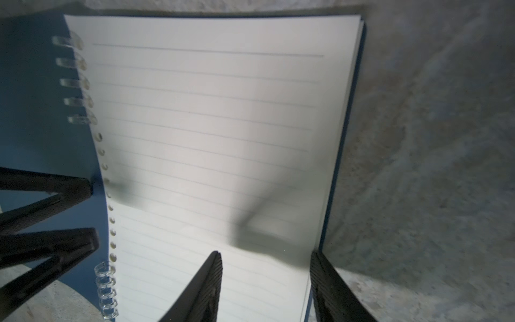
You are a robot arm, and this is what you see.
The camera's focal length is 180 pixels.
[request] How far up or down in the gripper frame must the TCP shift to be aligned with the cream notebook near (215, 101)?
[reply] 7.1 cm up
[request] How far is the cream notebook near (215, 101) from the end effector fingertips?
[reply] 8.2 cm
